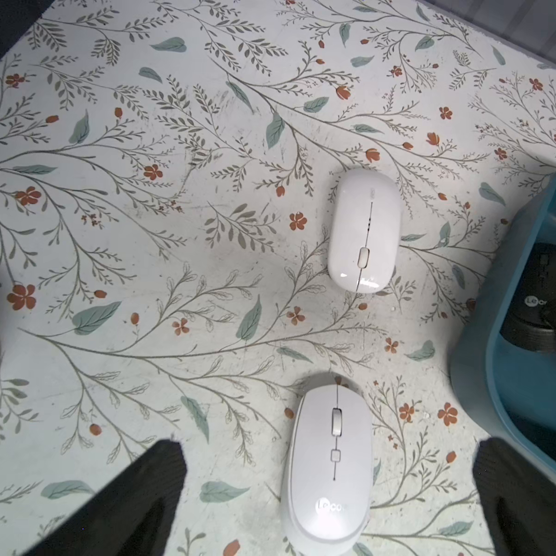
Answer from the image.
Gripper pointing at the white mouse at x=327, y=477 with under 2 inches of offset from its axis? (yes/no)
No.
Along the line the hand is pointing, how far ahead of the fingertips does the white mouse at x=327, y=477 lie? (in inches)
2.6 inches.
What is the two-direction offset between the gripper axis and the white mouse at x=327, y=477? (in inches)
Right by 0.1 inches, then down by 4.6 inches.
